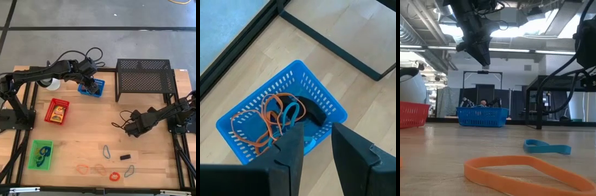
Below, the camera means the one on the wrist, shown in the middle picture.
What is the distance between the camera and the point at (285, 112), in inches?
10.1 inches
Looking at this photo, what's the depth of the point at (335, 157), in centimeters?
9.4 centimeters
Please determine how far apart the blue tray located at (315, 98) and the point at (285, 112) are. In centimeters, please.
6.0 centimeters
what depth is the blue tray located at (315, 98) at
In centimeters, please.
28.9 centimeters
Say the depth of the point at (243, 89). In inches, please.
12.4 inches
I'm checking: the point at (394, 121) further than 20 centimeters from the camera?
Yep
